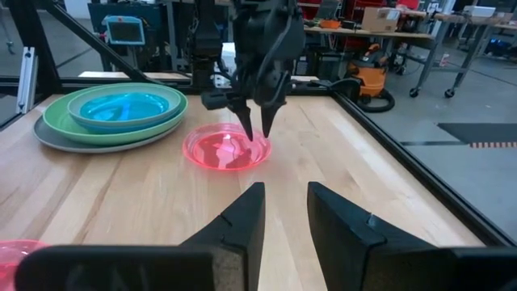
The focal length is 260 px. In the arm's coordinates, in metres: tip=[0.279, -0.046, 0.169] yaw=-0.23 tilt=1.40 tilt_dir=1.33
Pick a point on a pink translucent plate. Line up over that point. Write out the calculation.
Pink translucent plate: at (220, 149)
Where the gripper would land: below the picture
Offset right in the picture ≈ -0.073 m
Offset up in the picture ≈ 0.323 m
Picture right, in the arm's axes = (cos(yaw), sin(yaw)) = (cos(-0.23), sin(-0.23)) = (0.974, -0.228)
Picture up, in the arm's axes = (-sin(yaw), cos(yaw)) = (0.228, 0.974)
Move = offset right × picture right + offset up × picture up = -0.073 × (0.974, -0.228) + 0.323 × (0.228, 0.974) = (0.003, 0.331) m
Target = tip + move = (0.279, -0.046) + (0.003, 0.331) = (0.282, 0.285) m
Distance to move = √(0.003² + 0.331²) = 0.331 m
Lined up already (within 0.02 m)? 0.331 ≥ 0.02, so no
